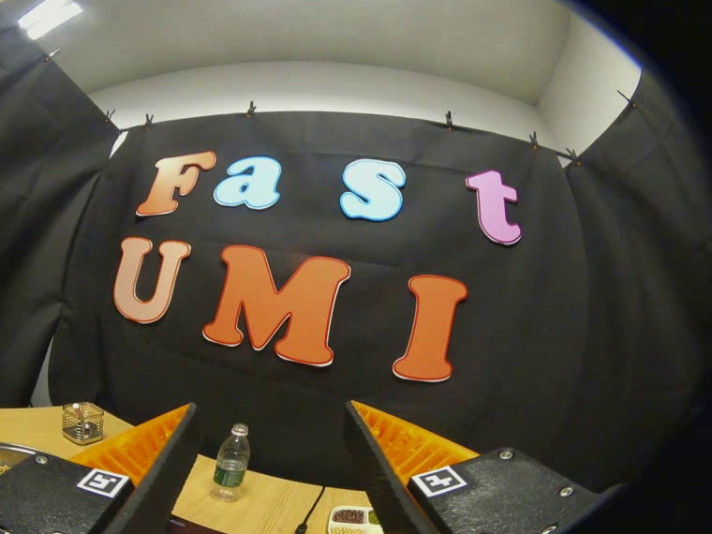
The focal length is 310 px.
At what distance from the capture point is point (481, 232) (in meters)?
0.787

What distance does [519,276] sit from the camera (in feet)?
2.466

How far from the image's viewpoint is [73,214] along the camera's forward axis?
2.536ft

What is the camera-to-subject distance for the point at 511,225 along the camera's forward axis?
0.799 meters

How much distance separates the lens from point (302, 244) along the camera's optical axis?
0.765 meters

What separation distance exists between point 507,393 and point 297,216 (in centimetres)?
75.1

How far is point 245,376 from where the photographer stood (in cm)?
65.9

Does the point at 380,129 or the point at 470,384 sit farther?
the point at 380,129

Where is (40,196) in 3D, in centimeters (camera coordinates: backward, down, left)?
(-61.0, -33.4, 102.4)

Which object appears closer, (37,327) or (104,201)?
(37,327)

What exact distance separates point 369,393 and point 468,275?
1.310 feet

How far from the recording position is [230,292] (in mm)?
724

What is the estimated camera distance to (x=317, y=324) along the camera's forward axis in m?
0.696

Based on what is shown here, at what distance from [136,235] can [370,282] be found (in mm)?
741

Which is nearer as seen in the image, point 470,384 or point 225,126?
point 470,384

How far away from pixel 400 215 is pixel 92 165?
117.8 centimetres

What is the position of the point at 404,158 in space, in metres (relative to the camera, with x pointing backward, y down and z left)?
(-0.859, -0.357, -0.159)

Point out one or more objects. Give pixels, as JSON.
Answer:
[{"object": "water bottle", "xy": [230, 464]}]
